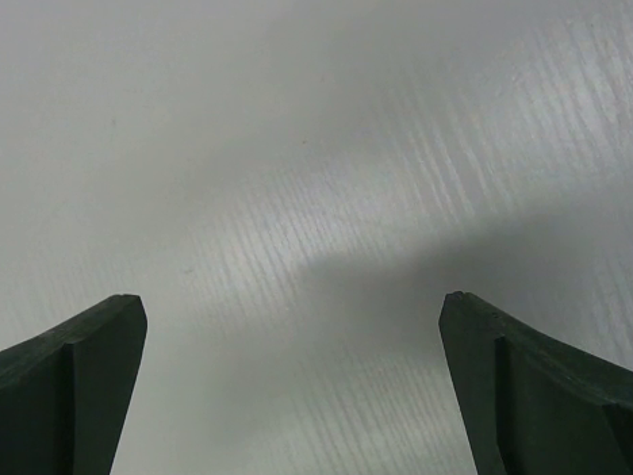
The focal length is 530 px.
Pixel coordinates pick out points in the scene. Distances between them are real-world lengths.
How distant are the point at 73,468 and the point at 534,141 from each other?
15.4 centimetres

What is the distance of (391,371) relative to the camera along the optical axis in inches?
7.45

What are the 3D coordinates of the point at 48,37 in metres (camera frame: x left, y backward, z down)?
(0.121, -0.237, -0.090)

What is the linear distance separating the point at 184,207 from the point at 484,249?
118 millimetres

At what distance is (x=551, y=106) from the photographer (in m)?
0.166

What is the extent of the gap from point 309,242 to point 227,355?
5.8 centimetres

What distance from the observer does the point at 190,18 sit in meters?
0.211

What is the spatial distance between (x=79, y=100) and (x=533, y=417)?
22.0 cm

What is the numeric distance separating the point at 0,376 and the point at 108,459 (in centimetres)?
4.6

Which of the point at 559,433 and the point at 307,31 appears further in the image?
the point at 307,31

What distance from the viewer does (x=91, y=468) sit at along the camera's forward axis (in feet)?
0.371

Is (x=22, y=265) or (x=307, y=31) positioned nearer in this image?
(x=307, y=31)

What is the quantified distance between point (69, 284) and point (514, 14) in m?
0.211

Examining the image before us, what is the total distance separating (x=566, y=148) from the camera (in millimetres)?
165

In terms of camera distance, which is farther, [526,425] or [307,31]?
[307,31]

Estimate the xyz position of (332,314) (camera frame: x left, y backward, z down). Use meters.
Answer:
(-0.006, -0.196, 0.028)

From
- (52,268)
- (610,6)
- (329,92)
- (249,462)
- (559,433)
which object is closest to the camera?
(559,433)

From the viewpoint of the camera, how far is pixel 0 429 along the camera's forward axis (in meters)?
0.081

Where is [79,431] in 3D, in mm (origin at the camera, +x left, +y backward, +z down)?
(49, -108, 40)

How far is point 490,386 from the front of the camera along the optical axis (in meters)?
0.113

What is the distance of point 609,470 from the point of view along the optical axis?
0.068 meters

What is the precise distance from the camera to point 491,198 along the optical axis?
0.570 feet

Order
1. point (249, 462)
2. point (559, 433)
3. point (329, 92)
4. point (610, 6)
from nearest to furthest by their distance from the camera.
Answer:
point (559, 433)
point (610, 6)
point (329, 92)
point (249, 462)
